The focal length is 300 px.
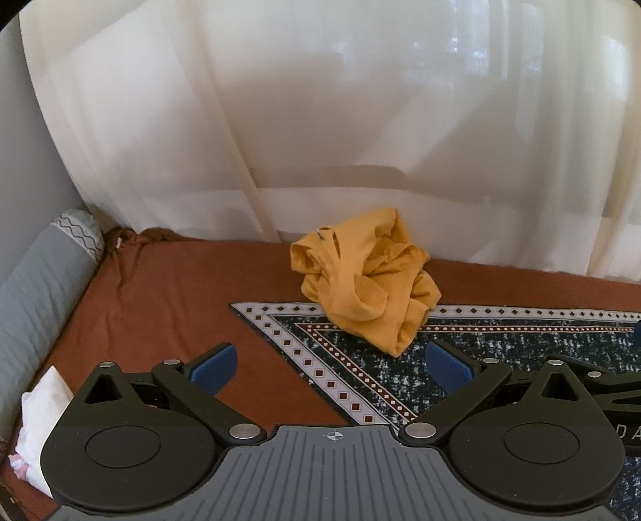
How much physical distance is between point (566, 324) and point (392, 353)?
26.1 cm

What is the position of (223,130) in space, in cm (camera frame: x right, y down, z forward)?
(-16.0, -20.9, 38.6)

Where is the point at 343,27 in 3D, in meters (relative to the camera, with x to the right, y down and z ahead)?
(0.013, -0.278, 0.258)

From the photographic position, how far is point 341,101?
1.093 feet

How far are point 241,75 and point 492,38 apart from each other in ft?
1.03

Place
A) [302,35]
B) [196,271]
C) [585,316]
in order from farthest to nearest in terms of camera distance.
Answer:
[196,271], [585,316], [302,35]

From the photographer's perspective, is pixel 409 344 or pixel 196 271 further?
pixel 196 271

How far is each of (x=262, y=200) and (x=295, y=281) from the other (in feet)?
0.49

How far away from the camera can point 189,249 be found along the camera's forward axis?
520 millimetres

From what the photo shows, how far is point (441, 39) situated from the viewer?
0.24 metres

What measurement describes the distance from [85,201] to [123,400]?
0.75 metres

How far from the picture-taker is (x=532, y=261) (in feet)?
1.39

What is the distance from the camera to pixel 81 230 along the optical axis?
1.551 ft

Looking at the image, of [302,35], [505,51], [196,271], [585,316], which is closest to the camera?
[505,51]

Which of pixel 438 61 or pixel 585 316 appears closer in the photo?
pixel 438 61

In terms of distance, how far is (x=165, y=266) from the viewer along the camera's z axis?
0.49 m

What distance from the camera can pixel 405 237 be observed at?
43.5cm

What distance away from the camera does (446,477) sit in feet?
0.14

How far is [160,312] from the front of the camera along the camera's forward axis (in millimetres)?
415

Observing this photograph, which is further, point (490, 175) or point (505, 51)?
point (490, 175)

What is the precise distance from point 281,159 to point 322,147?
6.5 centimetres

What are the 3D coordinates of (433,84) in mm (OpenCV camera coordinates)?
(117, -216, 284)

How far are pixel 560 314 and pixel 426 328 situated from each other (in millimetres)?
213
